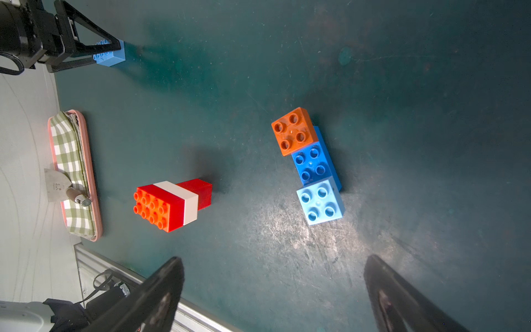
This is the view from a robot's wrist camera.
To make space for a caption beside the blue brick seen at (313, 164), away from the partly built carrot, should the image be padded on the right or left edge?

Right.

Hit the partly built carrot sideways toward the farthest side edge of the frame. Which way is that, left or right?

Right.

